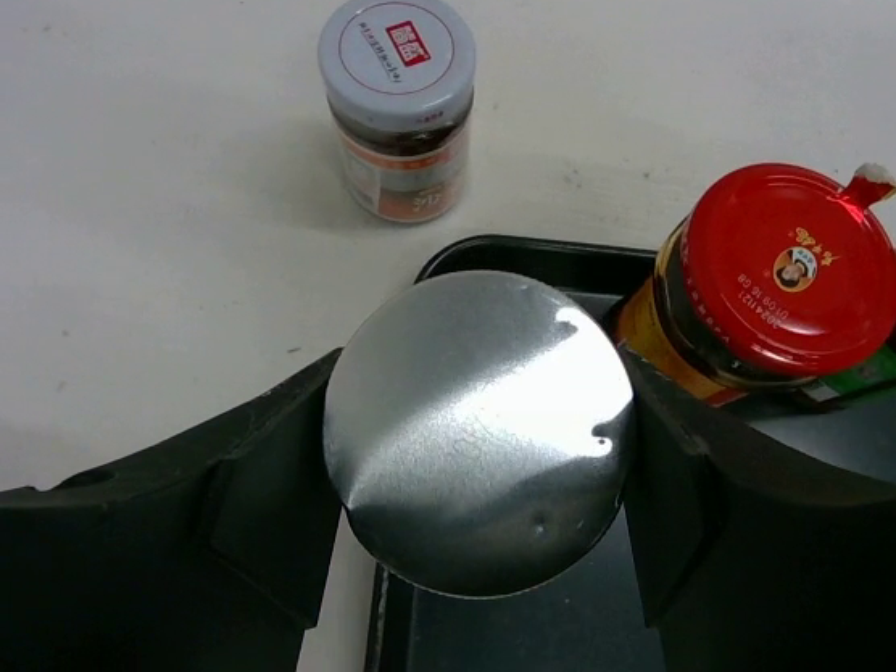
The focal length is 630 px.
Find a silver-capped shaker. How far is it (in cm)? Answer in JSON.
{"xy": [476, 432], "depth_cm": 11.0}
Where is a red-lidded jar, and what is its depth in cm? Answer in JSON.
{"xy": [782, 277], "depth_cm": 17.9}
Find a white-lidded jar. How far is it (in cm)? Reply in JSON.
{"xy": [395, 99], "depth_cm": 23.5}
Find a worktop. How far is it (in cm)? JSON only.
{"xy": [163, 141], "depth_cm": 32.4}
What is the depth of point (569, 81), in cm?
36.3
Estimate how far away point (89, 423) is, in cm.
27.3
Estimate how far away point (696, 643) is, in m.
0.085
